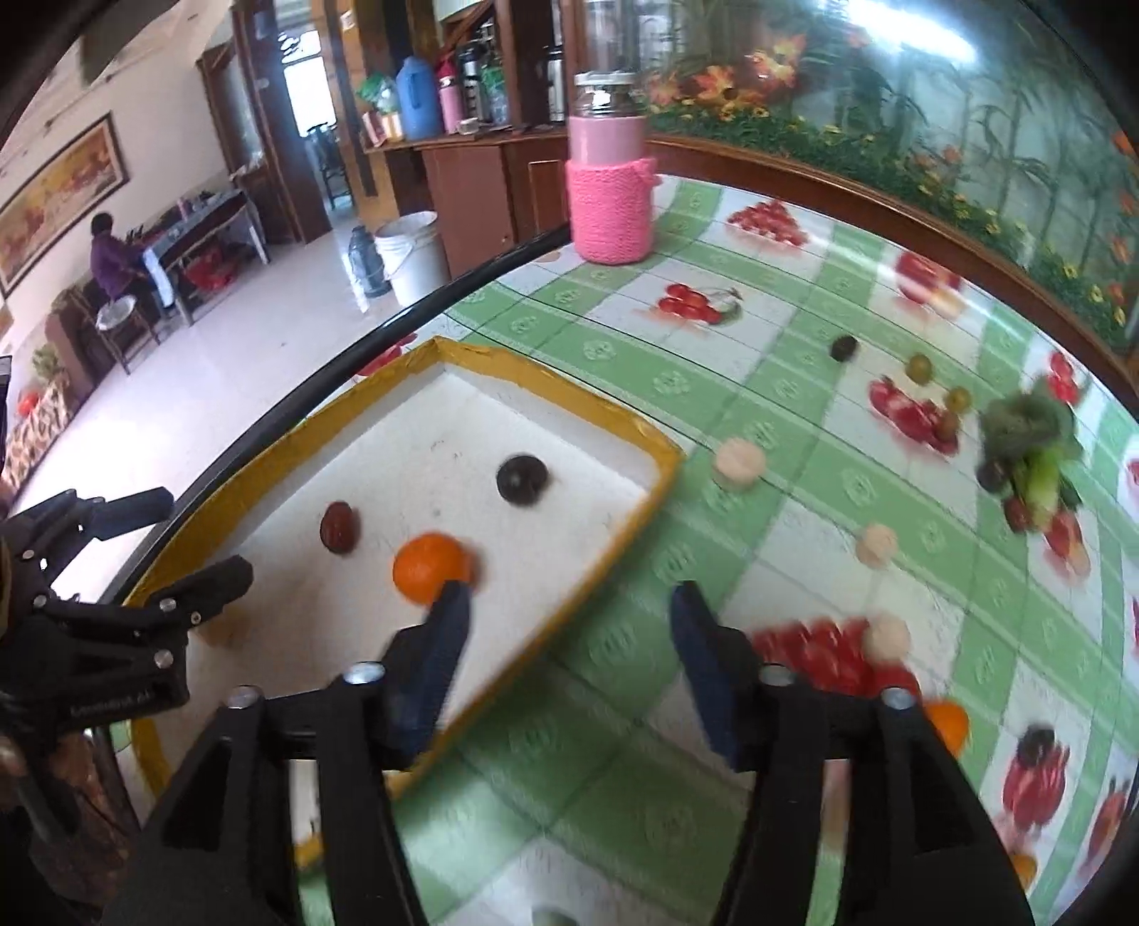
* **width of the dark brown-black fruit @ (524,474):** 2.4 cm.
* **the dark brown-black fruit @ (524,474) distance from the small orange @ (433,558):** 6.1 cm.
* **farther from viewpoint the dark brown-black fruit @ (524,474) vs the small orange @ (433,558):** The dark brown-black fruit.
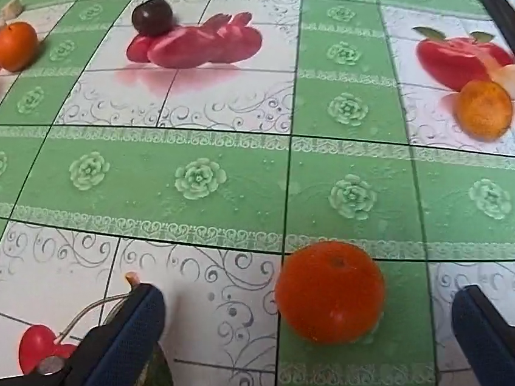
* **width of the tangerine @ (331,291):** 3.5 cm.
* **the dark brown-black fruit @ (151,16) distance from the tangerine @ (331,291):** 19.8 cm.
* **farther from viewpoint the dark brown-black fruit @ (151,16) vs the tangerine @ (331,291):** The dark brown-black fruit.
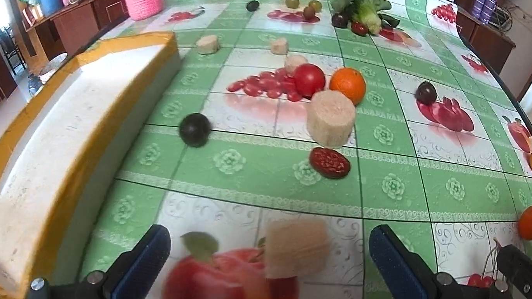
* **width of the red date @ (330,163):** 1.9 cm.
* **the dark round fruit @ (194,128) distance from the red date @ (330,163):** 10.1 cm.
